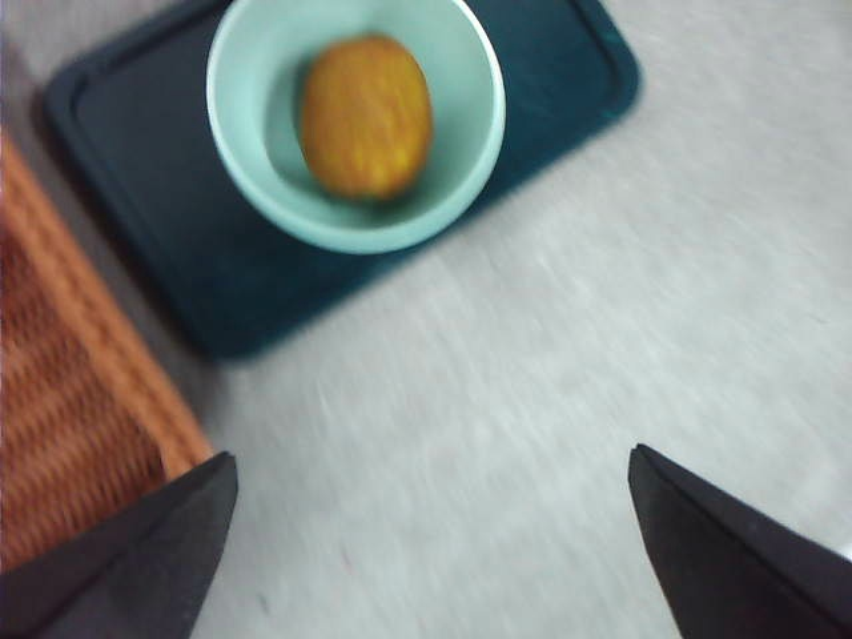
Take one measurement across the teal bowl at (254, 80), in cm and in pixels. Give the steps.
True size ≈ 12.0 cm
Edges: (211, 127), (503, 127)
Size in pixels = 503 − 211 = 292 px
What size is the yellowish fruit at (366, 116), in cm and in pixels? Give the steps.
True size ≈ 7.3 cm
Edges: (360, 197), (373, 35)
Size in pixels = √((373 − 360)² + (197 − 35)²) = 163 px
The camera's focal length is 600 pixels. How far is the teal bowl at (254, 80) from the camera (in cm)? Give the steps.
Distance from the camera = focal length × true size ÷ size in pixels = 600 × 12.0 ÷ 292 = 24.7 cm
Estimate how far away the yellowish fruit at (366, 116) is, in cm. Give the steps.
Distance from the camera = focal length × true size ÷ size in pixels = 600 × 7.3 ÷ 163 = 26.9 cm
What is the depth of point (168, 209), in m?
0.292
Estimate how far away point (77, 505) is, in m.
0.276
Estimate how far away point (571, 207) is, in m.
0.318
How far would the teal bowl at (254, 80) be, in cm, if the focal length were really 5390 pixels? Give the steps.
Distance from the camera = focal length × true size ÷ size in pixels = 5390 × 12.0 ÷ 292 = 221.5 cm
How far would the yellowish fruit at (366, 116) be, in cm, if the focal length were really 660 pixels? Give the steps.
Distance from the camera = focal length × true size ÷ size in pixels = 660 × 7.3 ÷ 163 = 29.6 cm
